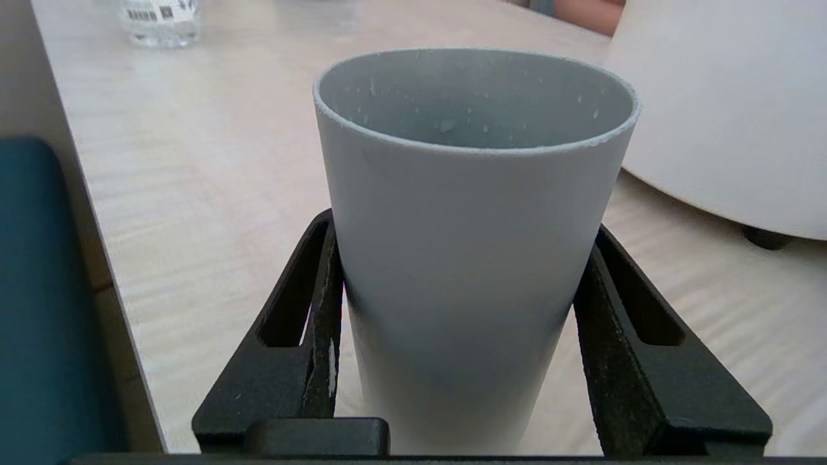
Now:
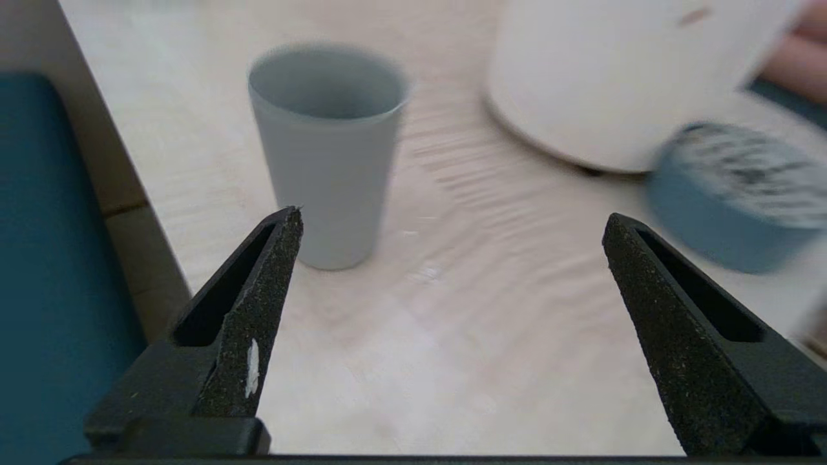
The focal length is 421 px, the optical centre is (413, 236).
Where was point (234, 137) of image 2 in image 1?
[261, 208]
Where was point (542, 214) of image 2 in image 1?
[738, 313]
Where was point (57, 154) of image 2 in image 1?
[40, 226]
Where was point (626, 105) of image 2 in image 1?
out of view
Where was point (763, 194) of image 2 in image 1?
out of view
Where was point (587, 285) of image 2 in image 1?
out of view
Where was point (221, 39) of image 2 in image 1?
[240, 85]
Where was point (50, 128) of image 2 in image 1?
[36, 196]
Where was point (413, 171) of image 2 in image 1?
hidden
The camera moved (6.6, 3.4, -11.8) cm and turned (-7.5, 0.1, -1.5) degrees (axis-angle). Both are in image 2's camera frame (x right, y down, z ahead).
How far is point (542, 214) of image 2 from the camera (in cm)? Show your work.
Same point in image 1: (738, 313)
Lens distortion: small
Corrected for the turn = (738, 313) rotated by (7.5, -0.1, 1.5) degrees = (730, 265)
Disparity in x = 730 − 542 = 188 px
Pixels from centre = 730 − 413 = 317 px
Depth = (focal length × move right − pixels from centre × move ahead) / disparity = (421 × 6.6 − 317 × (-11.8)) / 188 = (2778.6 − (-3740.6)) / 188 = 6519.2 / 188 = 34.7 cm
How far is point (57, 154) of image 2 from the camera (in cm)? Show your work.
Same point in image 1: (40, 226)
Lens distortion: small
Corrected for the turn = (40, 226) rotated by (7.5, -0.1, 1.5) degrees = (35, 160)
Disparity in x = 35 − 57 = -22 px
Pixels from centre = 35 − 413 = -378 px
Depth = (focal length × move right − pixels from centre × move ahead) / disparity = (421 × 6.6 − (-378) × (-11.8)) / (-22) = (2778.6 − 4460.4) / (-22) = -1681.8 / (-22) = 76.4 cm
